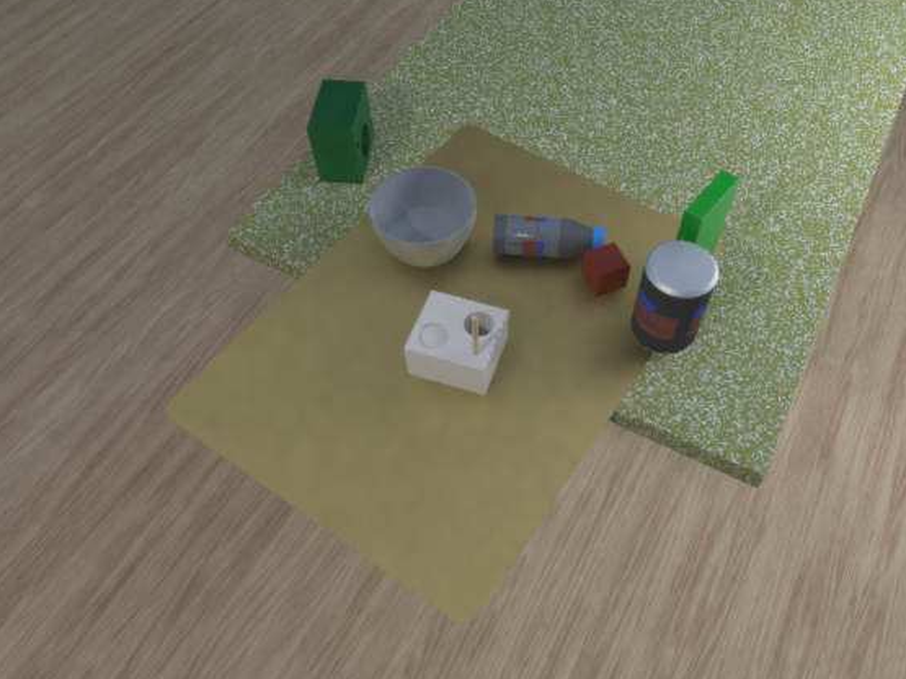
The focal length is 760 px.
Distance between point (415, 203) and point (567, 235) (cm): 20
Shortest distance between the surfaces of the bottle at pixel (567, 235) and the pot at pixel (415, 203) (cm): 2
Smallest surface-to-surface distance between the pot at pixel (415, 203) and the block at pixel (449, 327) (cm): 6
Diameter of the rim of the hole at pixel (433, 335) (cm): 3
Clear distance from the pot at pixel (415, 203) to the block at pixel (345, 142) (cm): 6
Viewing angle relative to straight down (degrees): 34
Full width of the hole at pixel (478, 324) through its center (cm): 3
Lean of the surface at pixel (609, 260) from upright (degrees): 90
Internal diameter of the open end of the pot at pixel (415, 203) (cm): 12
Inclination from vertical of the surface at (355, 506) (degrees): 90
